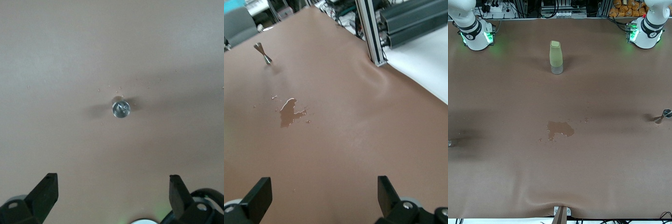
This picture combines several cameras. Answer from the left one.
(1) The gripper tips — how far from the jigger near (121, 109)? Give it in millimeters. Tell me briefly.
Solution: roughly 355 mm
